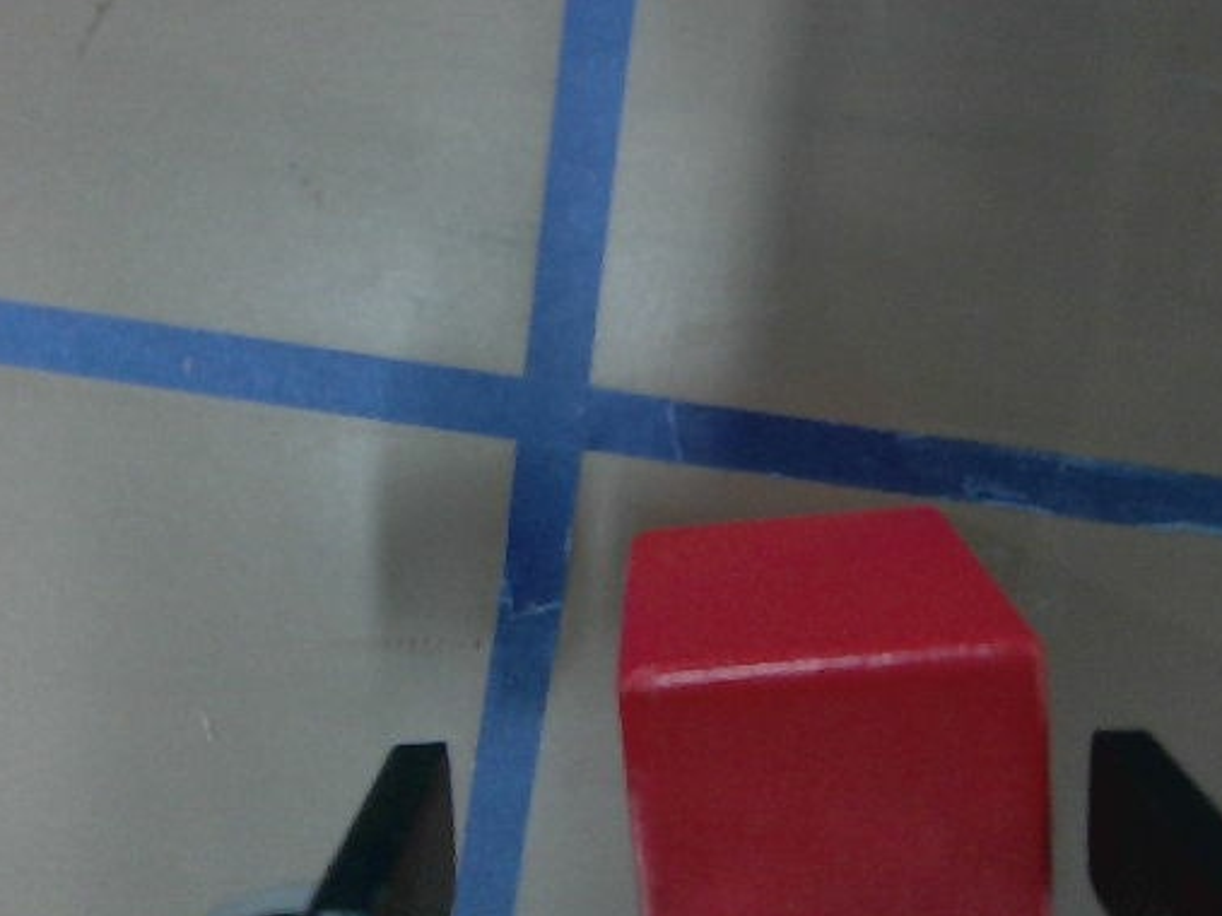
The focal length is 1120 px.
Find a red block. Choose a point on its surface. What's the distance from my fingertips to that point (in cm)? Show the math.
Where the fingertips would meet: pixel (763, 769), depth ≈ 16.0 cm
Red block: pixel (832, 678), depth ≈ 13.0 cm
Forward = object depth − fingertip depth = 13.0 − 16.0 = -3.0 cm
Right of the fingertips ≈ 0.6 cm
Down from the fingertips ≈ -2.2 cm
Straight-line distance = √(forward² + right² + down²) = √((-3.0)² + 0.6² + (-2.2)²) = 3.8 cm
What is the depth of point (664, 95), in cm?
16.3
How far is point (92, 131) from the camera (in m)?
0.163
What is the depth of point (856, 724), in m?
0.130
